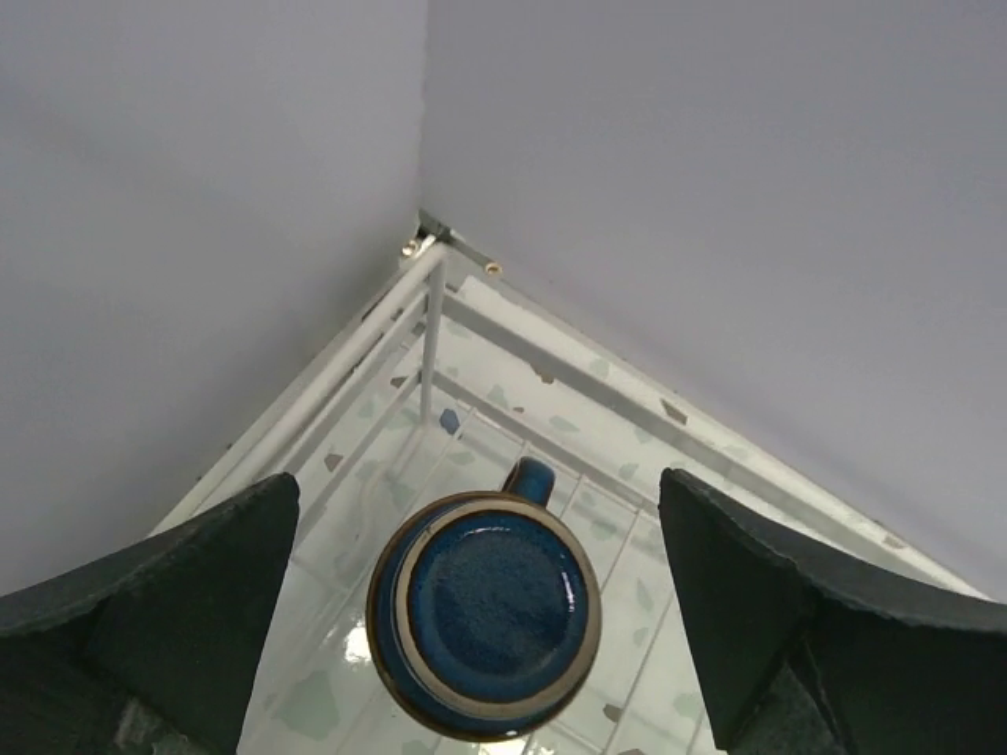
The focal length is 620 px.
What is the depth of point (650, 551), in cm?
28.7
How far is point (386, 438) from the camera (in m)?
0.29
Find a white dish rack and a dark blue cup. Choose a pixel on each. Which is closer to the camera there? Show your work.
White dish rack: at (433, 291), depth ≈ 20.2 cm
Dark blue cup: at (486, 614), depth ≈ 14.6 cm
Depths: 14.6 < 20.2
Closer: dark blue cup
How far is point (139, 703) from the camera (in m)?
0.08
